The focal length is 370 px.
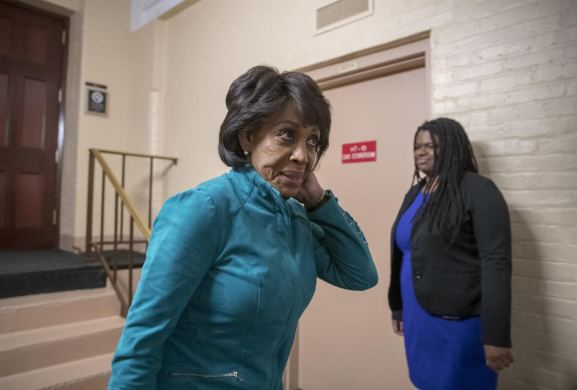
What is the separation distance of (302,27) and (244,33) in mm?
681

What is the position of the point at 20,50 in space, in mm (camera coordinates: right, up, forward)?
(-2742, 1484, 3762)

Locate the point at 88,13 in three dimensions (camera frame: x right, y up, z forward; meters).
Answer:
(-2.16, 1.96, 3.96)

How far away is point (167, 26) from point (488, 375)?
408 centimetres

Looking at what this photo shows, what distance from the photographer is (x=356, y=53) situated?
2.32 metres

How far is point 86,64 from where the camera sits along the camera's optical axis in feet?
13.0

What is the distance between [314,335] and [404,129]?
1519mm

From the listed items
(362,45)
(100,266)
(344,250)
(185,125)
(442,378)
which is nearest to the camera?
(344,250)

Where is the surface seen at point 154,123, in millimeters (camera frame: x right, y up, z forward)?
(-1412, 752, 3859)

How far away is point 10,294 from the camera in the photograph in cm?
252

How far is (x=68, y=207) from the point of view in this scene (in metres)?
3.95

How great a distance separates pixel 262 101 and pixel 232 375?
1.88 ft

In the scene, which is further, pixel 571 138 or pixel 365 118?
pixel 365 118

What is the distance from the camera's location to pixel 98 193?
398 centimetres

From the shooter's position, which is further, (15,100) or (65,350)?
(15,100)

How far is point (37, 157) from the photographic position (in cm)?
390

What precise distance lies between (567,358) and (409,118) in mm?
1368

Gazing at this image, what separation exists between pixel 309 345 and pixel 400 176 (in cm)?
134

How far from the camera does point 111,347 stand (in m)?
2.56

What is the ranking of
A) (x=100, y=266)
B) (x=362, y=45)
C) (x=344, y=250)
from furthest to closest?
(x=100, y=266)
(x=362, y=45)
(x=344, y=250)

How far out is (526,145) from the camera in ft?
5.45

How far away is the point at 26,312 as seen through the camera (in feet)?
7.94

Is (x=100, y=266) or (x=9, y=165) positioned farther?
(x=9, y=165)
